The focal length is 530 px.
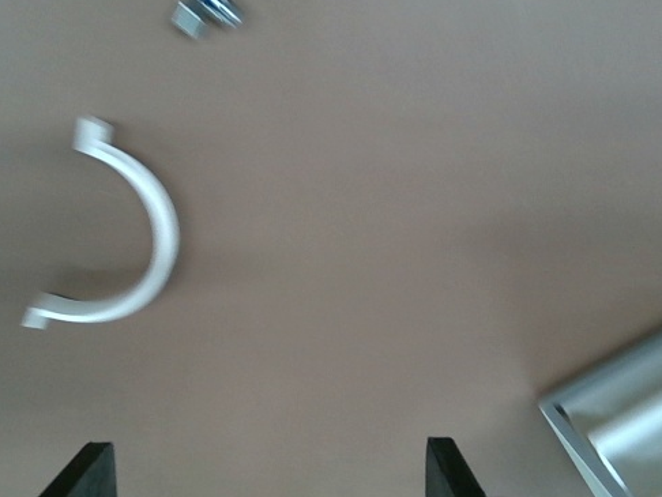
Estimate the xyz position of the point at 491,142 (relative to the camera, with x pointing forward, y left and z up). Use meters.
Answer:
(0.467, -0.139, 0.093)

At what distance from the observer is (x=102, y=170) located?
437 millimetres

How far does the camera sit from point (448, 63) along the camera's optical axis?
0.438 metres

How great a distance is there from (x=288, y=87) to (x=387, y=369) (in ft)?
0.959

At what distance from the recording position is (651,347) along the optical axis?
55.0cm

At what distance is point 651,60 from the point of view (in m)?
0.456

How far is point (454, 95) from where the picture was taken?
0.448 metres

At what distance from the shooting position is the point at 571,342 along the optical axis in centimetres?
55.2

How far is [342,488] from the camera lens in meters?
0.591

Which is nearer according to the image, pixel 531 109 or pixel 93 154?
pixel 93 154

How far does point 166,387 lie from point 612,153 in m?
0.474

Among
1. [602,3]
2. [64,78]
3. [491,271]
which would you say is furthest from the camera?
[491,271]

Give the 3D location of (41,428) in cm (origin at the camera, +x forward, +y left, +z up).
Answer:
(52.0, 29.5, -18.3)

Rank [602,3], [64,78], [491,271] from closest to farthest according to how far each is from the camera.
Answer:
[64,78] < [602,3] < [491,271]

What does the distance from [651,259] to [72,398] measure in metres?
0.587

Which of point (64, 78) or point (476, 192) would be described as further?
point (476, 192)

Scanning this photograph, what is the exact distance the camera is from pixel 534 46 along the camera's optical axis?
1.448 feet

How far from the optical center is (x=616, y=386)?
54.7 cm

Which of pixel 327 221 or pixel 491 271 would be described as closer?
pixel 327 221

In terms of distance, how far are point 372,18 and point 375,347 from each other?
30.2cm

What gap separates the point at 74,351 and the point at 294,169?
10.84 inches

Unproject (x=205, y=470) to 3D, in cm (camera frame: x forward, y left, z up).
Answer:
(56.1, 13.6, -24.0)
